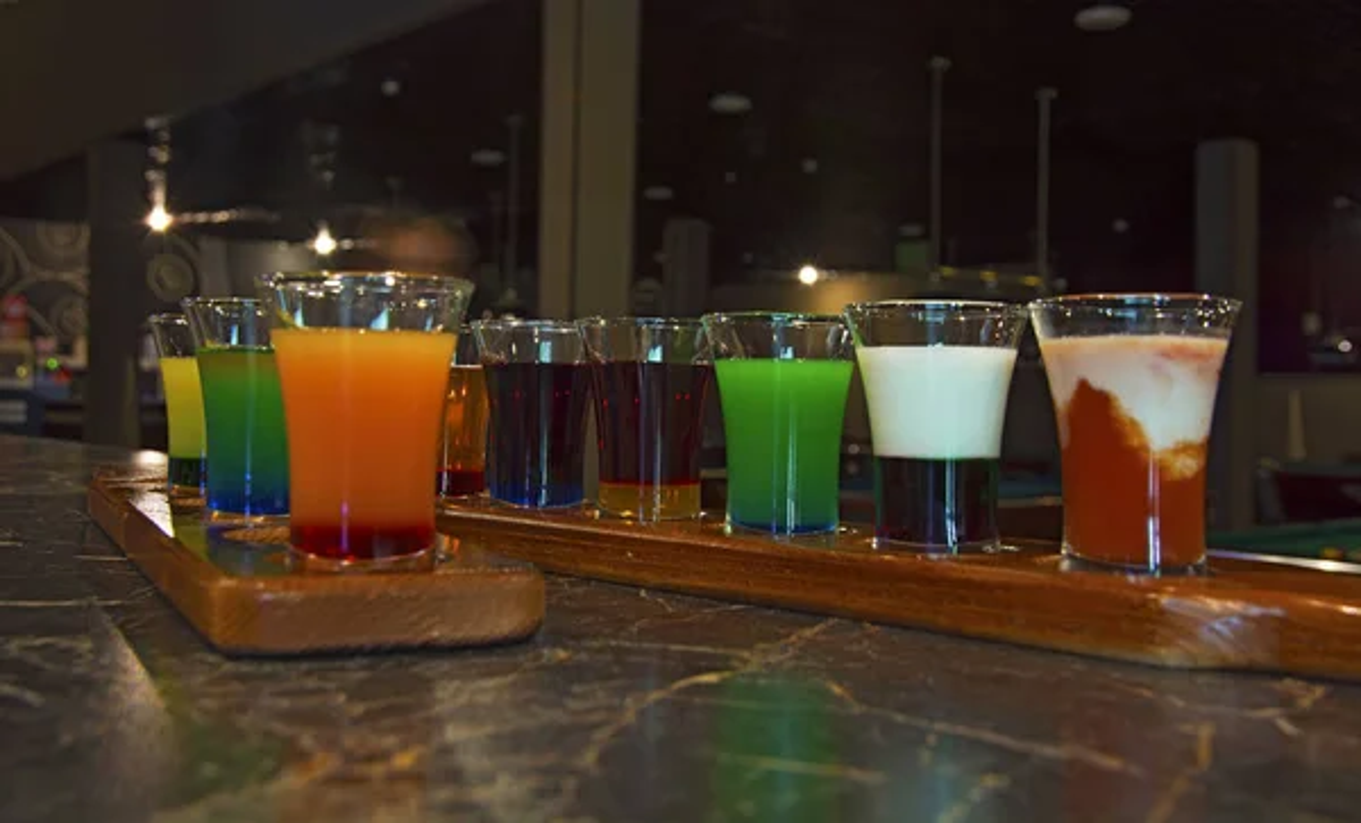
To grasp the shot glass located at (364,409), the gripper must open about 41 mm.
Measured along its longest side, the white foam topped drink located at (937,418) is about 71 mm.
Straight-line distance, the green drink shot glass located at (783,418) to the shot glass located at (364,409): 145 mm.
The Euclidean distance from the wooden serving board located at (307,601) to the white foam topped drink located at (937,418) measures 191 mm.
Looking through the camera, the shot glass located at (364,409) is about 531 mm away.
